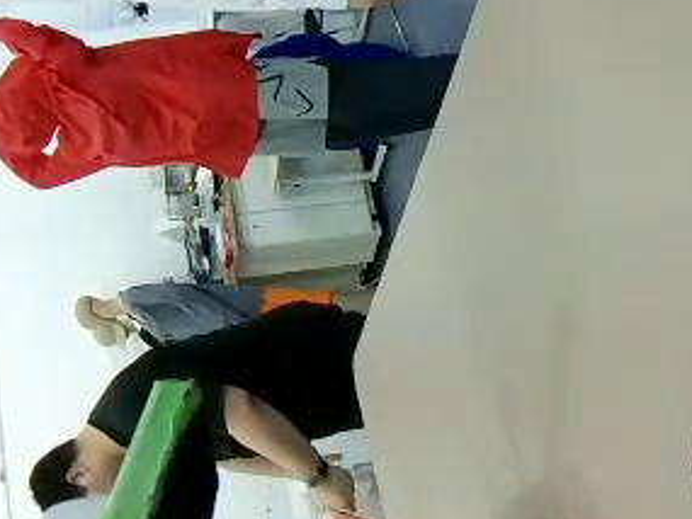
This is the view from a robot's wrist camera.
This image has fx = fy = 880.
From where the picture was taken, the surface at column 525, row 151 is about 0.58 m away.
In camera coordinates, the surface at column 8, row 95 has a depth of 2.56 m.
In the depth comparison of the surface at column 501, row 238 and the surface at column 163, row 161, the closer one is the surface at column 501, row 238.
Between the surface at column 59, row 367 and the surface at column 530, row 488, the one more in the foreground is the surface at column 530, row 488.
